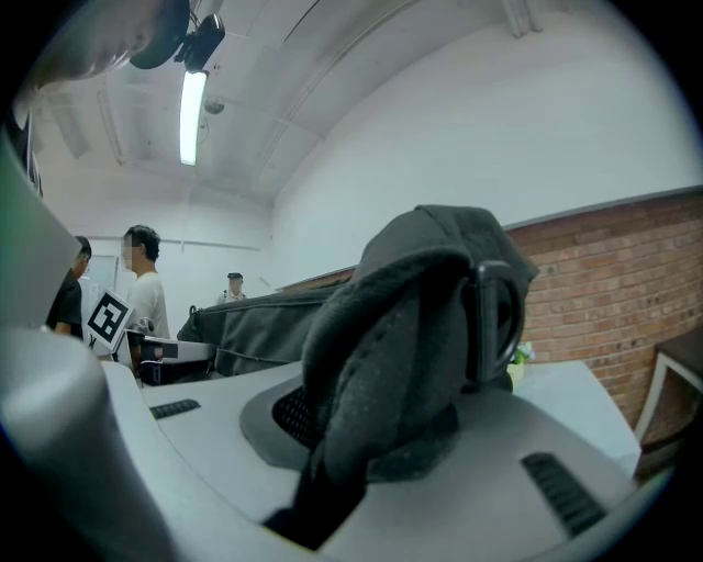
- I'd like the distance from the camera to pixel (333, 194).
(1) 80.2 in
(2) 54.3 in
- 2
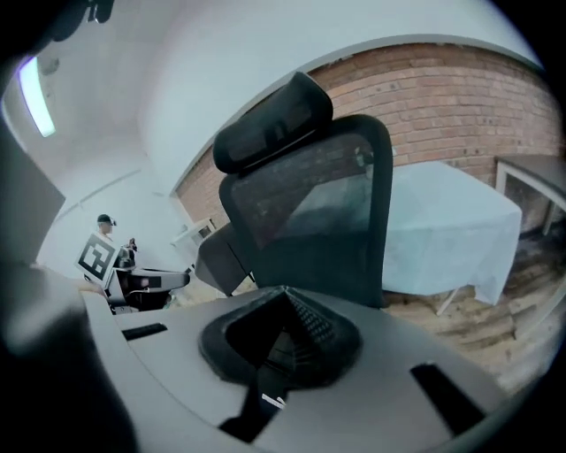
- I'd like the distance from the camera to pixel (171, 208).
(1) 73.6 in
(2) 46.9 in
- 1
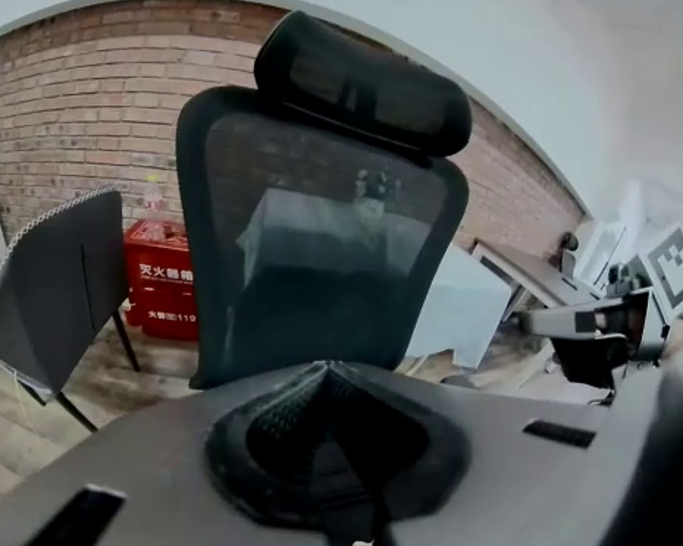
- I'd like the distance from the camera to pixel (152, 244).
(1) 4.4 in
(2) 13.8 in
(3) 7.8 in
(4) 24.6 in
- 4
